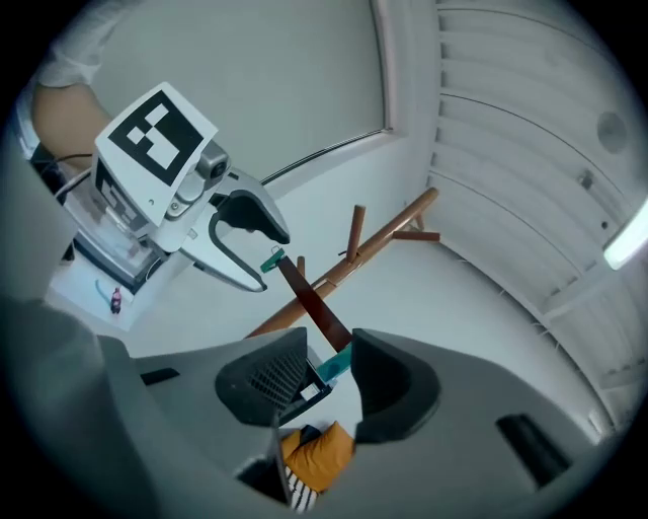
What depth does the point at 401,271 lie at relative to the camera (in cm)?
147.4

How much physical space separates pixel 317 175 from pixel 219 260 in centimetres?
73.7

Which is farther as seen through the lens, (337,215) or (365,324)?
(365,324)

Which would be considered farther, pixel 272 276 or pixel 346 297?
pixel 346 297

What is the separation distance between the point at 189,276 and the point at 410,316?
5.137 feet

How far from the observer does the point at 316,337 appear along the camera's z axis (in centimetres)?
127.2

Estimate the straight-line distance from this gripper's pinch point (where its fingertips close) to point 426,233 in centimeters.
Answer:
26.7

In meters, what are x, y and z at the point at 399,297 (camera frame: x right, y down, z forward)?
(0.665, 0.395, 1.325)

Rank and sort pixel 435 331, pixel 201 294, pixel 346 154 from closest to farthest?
pixel 201 294
pixel 346 154
pixel 435 331

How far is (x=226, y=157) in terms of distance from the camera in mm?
102

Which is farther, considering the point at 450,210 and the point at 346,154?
the point at 450,210

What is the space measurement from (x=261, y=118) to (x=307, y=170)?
0.367 metres

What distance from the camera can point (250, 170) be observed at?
2.309ft

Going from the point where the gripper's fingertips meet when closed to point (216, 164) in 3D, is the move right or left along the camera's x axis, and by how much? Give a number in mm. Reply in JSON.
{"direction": "left", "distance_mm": 84}

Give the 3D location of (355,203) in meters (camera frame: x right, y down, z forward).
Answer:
(0.198, -0.371, 1.052)

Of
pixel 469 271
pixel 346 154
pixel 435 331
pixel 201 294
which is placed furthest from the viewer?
pixel 469 271

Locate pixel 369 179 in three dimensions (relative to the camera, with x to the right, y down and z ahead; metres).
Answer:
(0.285, -0.525, 0.987)

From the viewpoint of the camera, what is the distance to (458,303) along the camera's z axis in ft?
3.730

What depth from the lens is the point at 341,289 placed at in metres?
1.499

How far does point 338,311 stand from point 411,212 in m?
1.234

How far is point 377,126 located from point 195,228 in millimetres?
1450

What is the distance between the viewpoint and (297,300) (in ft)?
0.805

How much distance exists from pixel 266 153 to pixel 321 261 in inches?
32.02

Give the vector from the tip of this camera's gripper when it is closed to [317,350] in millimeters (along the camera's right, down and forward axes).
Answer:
(-86, 774, 1099)

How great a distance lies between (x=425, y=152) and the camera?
1100 mm

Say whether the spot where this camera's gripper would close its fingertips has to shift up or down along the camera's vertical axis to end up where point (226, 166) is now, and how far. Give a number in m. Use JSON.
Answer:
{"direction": "up", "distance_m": 0.132}

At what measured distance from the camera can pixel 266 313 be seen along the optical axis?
1.120 meters
